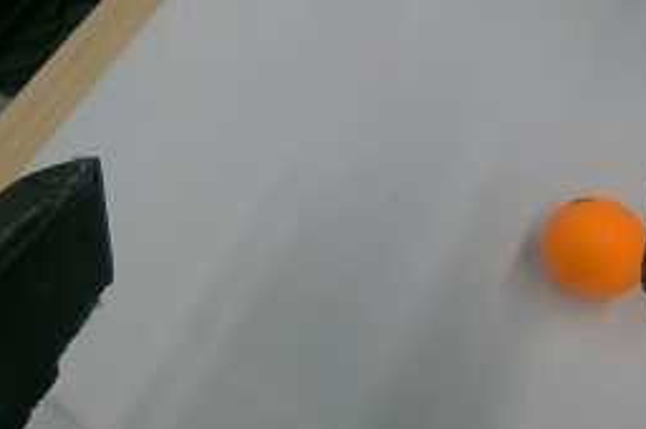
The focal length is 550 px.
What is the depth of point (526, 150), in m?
0.278
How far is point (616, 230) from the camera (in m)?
0.209
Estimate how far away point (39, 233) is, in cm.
6.9
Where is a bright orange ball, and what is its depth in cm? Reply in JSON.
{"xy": [594, 233], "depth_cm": 21.0}
